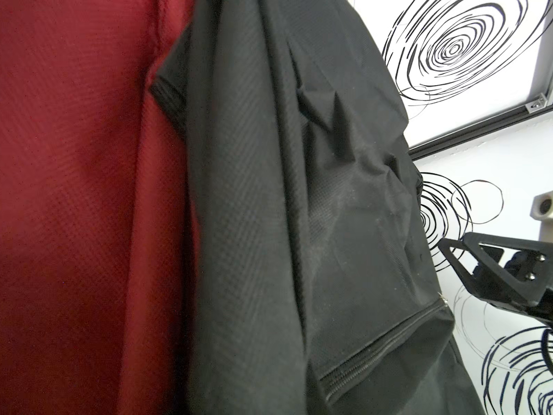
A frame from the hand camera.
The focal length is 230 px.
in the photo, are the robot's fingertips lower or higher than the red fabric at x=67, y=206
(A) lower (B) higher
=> A
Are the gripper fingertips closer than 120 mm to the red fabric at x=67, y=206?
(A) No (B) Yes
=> B
